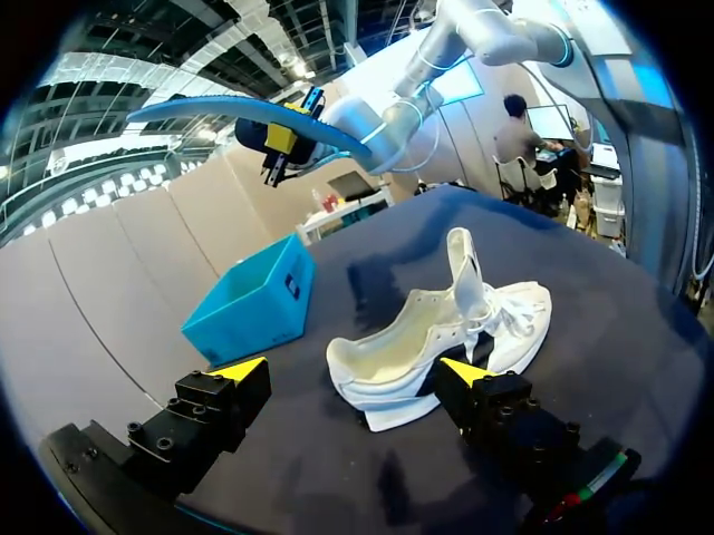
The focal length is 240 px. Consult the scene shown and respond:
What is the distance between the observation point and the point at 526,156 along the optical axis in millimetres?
1371

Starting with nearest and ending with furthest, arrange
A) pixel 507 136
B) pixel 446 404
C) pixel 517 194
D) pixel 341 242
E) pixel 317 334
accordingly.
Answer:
pixel 446 404, pixel 317 334, pixel 341 242, pixel 507 136, pixel 517 194

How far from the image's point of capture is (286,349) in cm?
46.9

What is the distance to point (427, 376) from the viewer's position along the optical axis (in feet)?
0.67

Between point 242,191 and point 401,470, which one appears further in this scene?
point 242,191

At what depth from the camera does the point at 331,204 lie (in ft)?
6.32

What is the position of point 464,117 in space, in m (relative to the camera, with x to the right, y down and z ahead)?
(0.972, -1.375, 1.581)

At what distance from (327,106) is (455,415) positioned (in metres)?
2.54

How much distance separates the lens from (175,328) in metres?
1.51

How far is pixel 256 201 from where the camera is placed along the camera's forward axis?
2556 mm

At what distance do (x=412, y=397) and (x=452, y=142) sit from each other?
2227 mm

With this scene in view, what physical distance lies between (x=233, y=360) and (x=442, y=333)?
52.1 cm

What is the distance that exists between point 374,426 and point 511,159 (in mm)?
2117

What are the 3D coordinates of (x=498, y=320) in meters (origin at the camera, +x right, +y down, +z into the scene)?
(0.151, 0.050, 0.212)

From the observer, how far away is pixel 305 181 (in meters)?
2.31

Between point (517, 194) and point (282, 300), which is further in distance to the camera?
point (517, 194)

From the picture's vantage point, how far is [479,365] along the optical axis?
0.21 meters

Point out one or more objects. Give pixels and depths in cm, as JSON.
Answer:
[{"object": "white shoe", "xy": [446, 336], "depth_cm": 19.7}]
